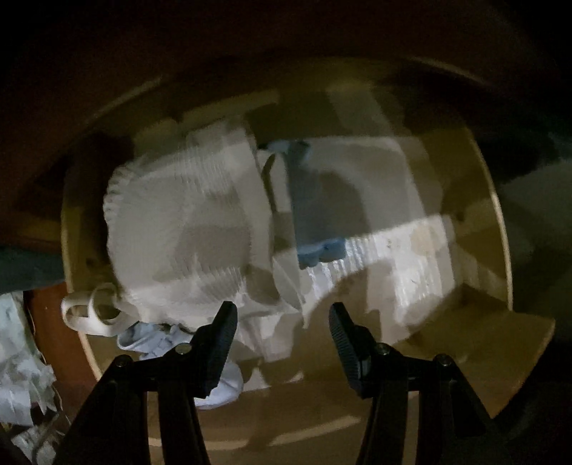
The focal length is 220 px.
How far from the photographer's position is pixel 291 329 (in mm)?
170

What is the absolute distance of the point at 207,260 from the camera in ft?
0.409

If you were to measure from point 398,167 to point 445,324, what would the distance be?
6.57 inches

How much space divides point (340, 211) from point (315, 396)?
0.157 meters

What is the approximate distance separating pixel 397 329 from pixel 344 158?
167mm

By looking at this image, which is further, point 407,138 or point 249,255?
point 407,138

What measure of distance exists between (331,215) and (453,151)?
0.483 ft

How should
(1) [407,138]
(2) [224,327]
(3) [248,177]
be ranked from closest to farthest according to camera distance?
(2) [224,327], (3) [248,177], (1) [407,138]

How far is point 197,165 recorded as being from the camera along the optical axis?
0.110 m

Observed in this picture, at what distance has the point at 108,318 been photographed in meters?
0.127

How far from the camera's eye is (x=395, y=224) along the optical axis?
18.1 cm

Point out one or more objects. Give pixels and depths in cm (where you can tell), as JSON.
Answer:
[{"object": "light blue garment", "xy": [153, 339], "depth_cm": 13.7}, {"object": "open drawer", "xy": [497, 221]}]

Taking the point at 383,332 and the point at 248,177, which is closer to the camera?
the point at 248,177

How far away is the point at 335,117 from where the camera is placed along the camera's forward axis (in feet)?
0.620

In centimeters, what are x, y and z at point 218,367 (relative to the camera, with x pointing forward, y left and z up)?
(8.0, 2.7, -5.1)

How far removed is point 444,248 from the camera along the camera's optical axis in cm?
18.2

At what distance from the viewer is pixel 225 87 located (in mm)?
167

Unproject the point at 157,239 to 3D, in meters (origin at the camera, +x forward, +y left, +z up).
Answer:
(0.117, 0.075, 0.004)
